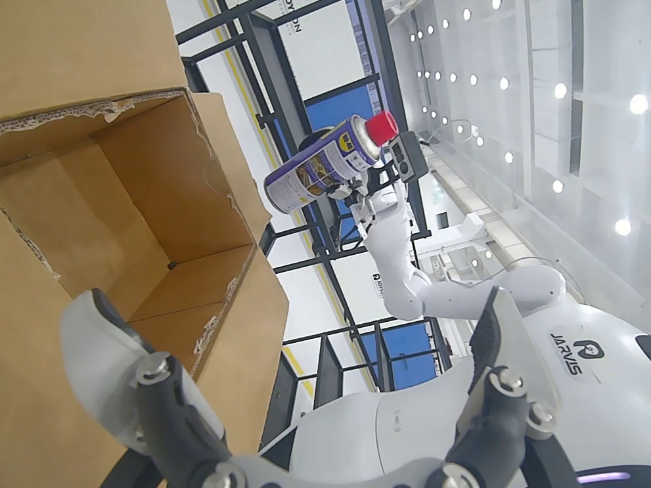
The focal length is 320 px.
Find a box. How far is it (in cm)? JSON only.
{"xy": [83, 169], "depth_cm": 39.0}
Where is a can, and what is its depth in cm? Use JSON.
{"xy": [346, 152], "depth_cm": 39.1}
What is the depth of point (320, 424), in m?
0.612
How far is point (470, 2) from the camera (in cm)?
492.5
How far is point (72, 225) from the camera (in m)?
0.362
